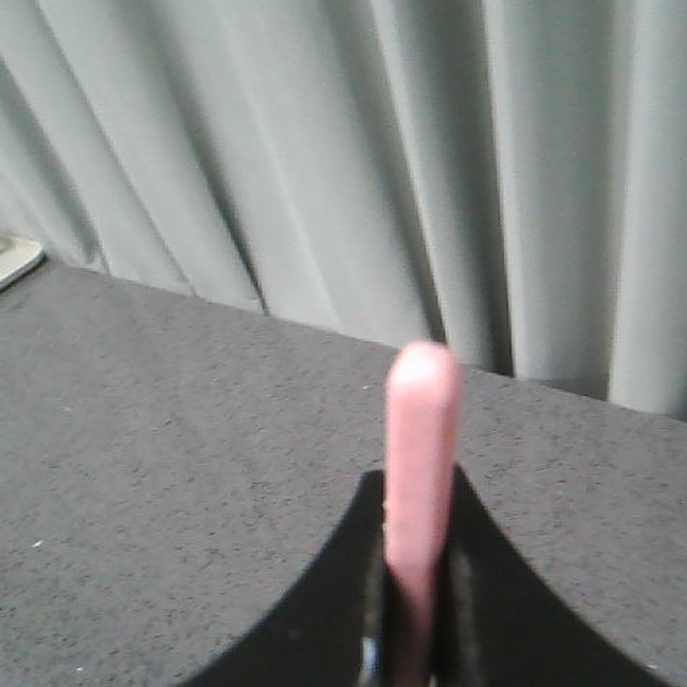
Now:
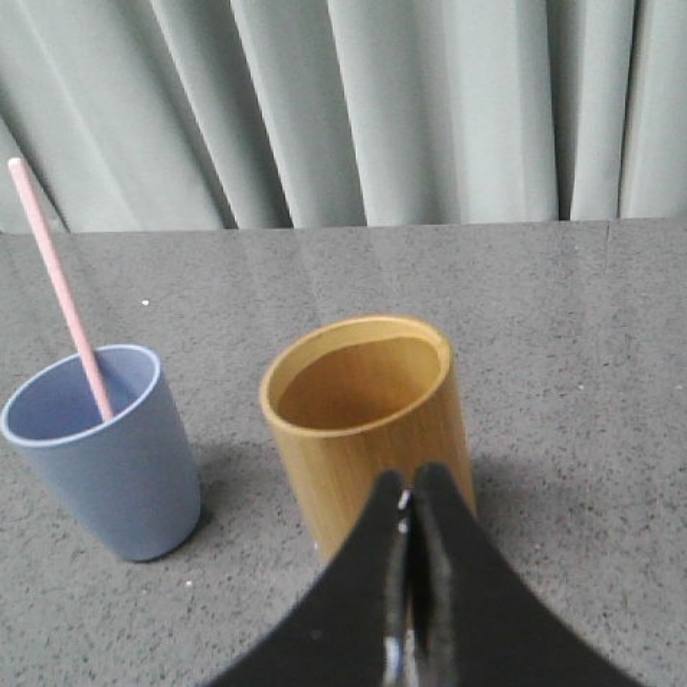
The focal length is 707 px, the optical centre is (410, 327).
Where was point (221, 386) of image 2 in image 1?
hidden
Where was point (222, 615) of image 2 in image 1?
out of view
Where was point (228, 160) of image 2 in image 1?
[456, 292]
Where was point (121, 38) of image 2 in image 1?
[361, 154]
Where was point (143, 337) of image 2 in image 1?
hidden
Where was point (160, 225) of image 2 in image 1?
[364, 332]
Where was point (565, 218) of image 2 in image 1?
out of view
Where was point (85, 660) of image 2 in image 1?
out of view
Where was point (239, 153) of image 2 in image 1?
[471, 286]
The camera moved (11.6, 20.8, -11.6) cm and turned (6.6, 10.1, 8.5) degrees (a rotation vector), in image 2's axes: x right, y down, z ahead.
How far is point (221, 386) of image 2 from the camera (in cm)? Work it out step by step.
Same point in image 1: hidden, so can't triangulate
Depth by eye ~ 52.5 cm
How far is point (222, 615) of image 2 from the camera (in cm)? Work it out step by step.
Same point in image 1: out of view, so can't triangulate
Depth by eye ~ 36.1 cm
